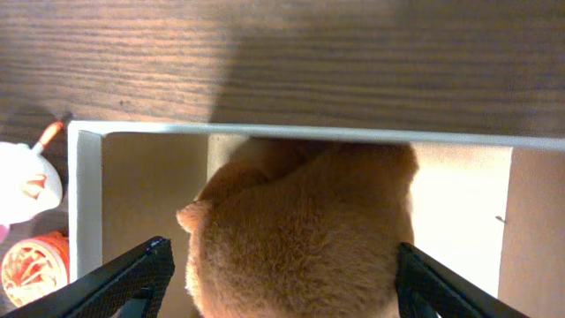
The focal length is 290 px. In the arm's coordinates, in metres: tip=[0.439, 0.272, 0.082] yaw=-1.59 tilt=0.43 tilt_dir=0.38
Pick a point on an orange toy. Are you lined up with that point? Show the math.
Orange toy: at (36, 259)
Spot straight below the gripper: (279, 263)
Gap right in the image ≈ -0.179 m
Gap up in the image ≈ -0.038 m
Image right, in the arm's axes = (cos(yaw), sin(yaw)) = (cos(-1.59), sin(-1.59)) = (-0.019, -1.000)
Image up, in the arm's axes = (-sin(yaw), cos(yaw)) = (1.000, -0.019)
Move = gap right * image right + gap up * image up = -0.179 * (-0.019, -1.000) + (-0.038) * (1.000, -0.019) = (-0.035, 0.180) m
New position = tip + move = (0.439, 0.272) + (-0.035, 0.180) = (0.404, 0.452) m
Distance to move = sqrt((-0.035)^2 + 0.180^2) = 0.183 m
Lined up (within 0.02 m)? 0.183 >= 0.02, so no
